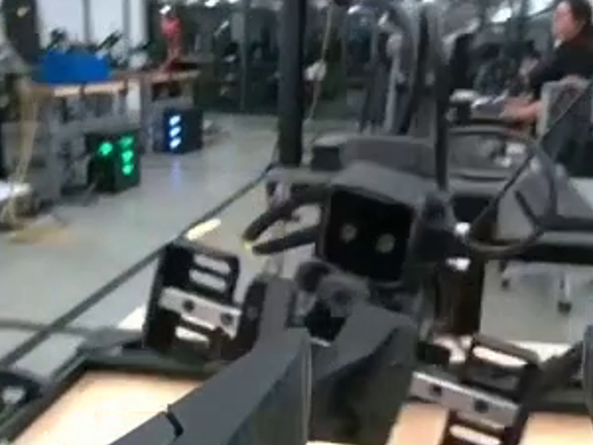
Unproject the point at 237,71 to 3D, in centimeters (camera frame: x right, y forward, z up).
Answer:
(-49.5, 575.4, 132.1)

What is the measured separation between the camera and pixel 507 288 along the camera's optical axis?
3.182 meters

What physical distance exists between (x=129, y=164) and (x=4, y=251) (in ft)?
5.047

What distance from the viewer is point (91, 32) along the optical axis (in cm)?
552.8

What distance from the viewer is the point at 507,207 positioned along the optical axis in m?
1.268

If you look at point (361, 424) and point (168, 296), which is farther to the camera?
point (168, 296)

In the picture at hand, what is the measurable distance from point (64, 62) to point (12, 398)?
4492mm

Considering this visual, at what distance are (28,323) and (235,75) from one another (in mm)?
3410

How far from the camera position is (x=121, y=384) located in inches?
28.44

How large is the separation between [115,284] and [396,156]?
10.300 feet

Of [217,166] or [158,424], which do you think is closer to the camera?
[158,424]

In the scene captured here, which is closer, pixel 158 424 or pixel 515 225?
pixel 158 424

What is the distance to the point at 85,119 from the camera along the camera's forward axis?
5047mm

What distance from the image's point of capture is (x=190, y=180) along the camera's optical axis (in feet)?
18.301

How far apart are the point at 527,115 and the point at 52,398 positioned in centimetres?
296.4

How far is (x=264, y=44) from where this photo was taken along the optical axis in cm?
567.9

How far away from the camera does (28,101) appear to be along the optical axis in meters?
4.524

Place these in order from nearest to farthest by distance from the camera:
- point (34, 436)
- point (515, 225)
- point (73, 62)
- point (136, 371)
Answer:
point (34, 436) → point (136, 371) → point (515, 225) → point (73, 62)

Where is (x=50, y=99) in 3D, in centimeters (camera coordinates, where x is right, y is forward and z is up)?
(-168.5, 470.8, 85.3)

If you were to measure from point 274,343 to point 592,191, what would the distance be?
4.976 ft

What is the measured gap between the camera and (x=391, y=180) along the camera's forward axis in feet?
0.989

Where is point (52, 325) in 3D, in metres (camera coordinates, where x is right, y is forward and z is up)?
(-1.026, 2.865, -0.443)

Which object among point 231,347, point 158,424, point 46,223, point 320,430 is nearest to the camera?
point 158,424
